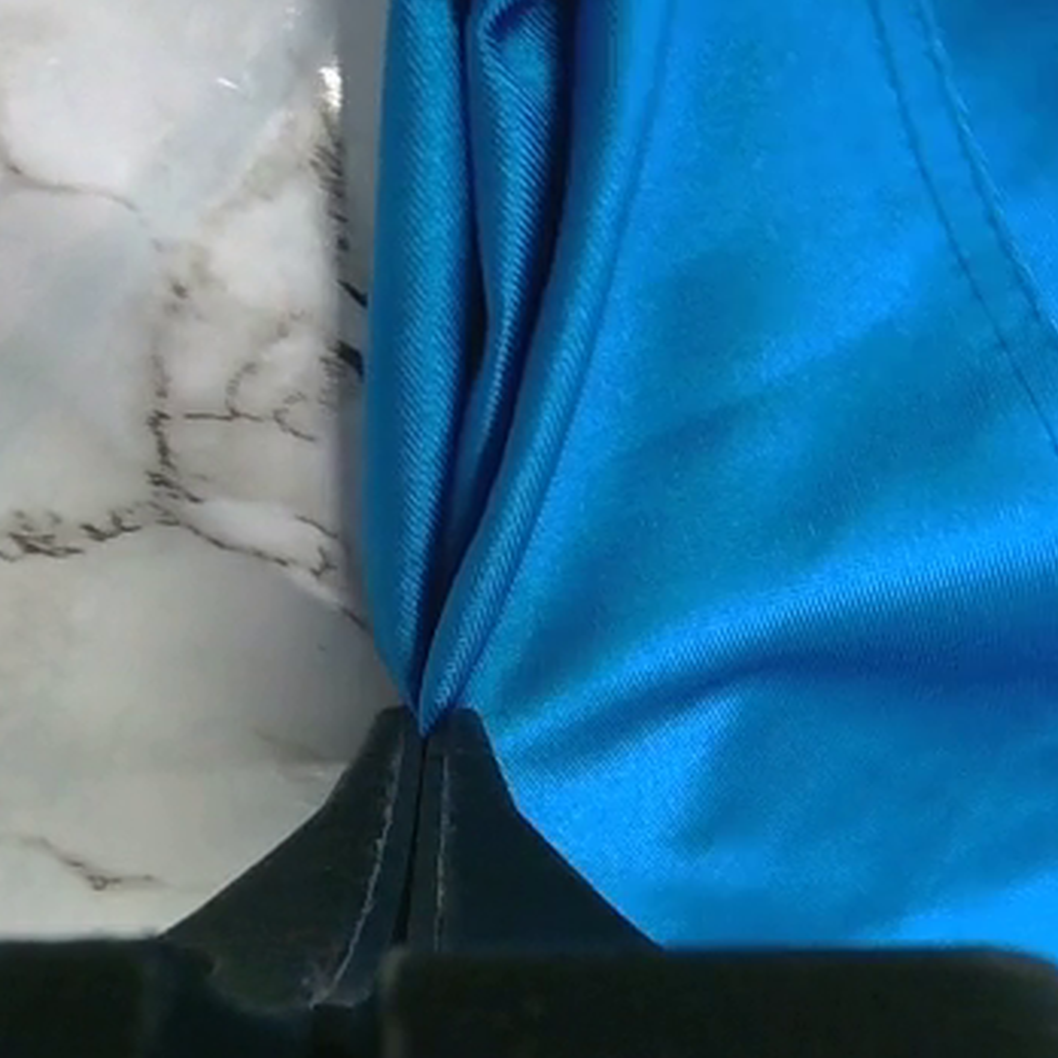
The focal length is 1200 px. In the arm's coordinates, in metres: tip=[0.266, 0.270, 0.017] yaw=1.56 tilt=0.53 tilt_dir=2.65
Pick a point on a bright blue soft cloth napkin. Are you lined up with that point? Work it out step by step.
Bright blue soft cloth napkin: at (907, 436)
Going straight down, the gripper lands at: (424, 725)
Error right in the picture ≈ 0.063 m
Error up in the picture ≈ 0.033 m
Picture right, in the arm's axes = (cos(yaw), sin(yaw)) = (cos(1.56), sin(1.56)) = (0.011, 1.000)
Picture up, in the arm's axes = (-sin(yaw), cos(yaw)) = (-1.000, 0.011)
Move = error right × picture right + error up × picture up = 0.063 × (0.011, 1.000) + 0.033 × (-1.000, 0.011) = (-0.032, 0.063) m
Target = tip + move = (0.266, 0.270) + (-0.032, 0.063) = (0.234, 0.333) m
Length of the move = √((-0.032)² + 0.063²) = 0.071 m
Lined up (within 0.02 m)? 0.071 ≥ 0.02, so no
